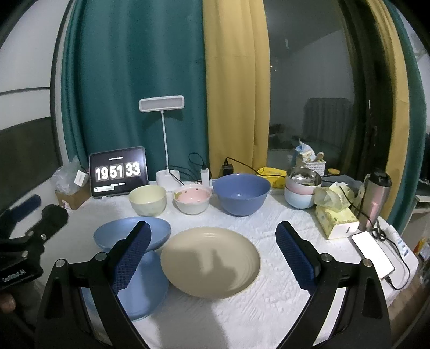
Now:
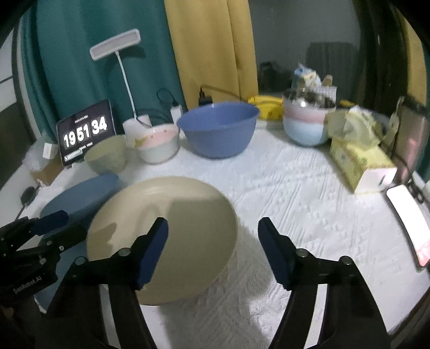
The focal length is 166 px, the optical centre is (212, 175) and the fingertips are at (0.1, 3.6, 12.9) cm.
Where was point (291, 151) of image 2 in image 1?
[288, 212]
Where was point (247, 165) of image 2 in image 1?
[259, 222]
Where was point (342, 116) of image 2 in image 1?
[324, 191]
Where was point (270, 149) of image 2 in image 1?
[274, 211]
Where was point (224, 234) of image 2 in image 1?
[252, 262]
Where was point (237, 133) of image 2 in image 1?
[256, 201]
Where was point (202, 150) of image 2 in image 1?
[229, 210]
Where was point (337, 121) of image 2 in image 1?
[320, 194]
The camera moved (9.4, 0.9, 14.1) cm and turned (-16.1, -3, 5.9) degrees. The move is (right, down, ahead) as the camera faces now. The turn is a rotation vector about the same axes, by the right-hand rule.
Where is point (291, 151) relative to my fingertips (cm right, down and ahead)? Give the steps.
Same point in image 1: (288, 212)
Lens distortion: small
Without the rotation = (288, 212) rotated by (16.1, 3, -5.9) degrees = (299, 157)
Parallax in x = 299 - 291 = 8 px, too small to triangulate
Depth by eye ≈ 31.1 cm
Right of the camera ≈ 16.1 cm
Down from the camera ≈ -4.9 cm
Offset = (right, down, depth) - fingertips = (16.1, -4.9, 31.1) - (0.1, 3.6, 12.9) = (16.0, -8.5, 18.2) cm
Between the fingers? no
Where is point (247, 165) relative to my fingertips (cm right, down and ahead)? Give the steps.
Same point in image 1: (259, 222)
Lens distortion: too large to triangulate
Depth by eye ≈ 30.0 cm
Right of the camera = (x - centre x) · depth / focal length = (247 - 212) · 30.0 / 166 = 6.3 cm
Down from the camera = (y - centre y) · depth / focal length = (165 - 175) · 30.0 / 166 = -1.8 cm
Offset = (right, down, depth) - fingertips = (6.3, -1.8, 30.0) - (0.1, 3.6, 12.9) = (6.2, -5.4, 17.1) cm
Between the fingers? no
